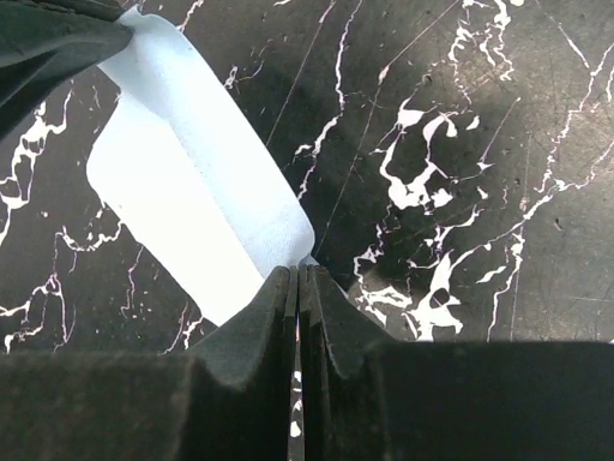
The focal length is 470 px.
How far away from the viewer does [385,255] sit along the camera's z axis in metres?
0.198

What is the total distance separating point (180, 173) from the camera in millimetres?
218

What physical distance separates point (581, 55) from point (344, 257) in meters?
0.116

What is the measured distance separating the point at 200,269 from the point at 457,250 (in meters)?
0.119

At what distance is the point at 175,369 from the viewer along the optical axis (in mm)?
38

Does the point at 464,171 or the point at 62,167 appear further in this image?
the point at 62,167

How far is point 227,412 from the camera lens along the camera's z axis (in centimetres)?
4.7

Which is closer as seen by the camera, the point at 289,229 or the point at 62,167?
the point at 289,229

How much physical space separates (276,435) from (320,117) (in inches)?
5.37

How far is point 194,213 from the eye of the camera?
0.730ft

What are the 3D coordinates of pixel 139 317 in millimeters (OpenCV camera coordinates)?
(-89, 46, 252)

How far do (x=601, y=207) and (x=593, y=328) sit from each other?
46 millimetres

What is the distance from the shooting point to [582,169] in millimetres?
166

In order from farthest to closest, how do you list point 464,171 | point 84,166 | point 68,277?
point 68,277
point 84,166
point 464,171

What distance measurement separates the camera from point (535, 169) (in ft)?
0.563

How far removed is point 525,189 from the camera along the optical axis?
0.572 feet

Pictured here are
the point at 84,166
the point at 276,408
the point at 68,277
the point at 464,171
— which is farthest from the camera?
the point at 68,277

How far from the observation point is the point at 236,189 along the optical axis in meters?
0.159

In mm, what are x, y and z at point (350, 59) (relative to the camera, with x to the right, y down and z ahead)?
(17, -68, 186)

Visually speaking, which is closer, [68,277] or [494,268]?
[494,268]

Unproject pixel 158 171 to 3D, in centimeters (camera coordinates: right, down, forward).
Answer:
(-7.0, -2.8, 22.1)

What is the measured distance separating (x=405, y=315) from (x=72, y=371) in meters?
0.178

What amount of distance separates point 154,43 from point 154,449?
0.155 metres
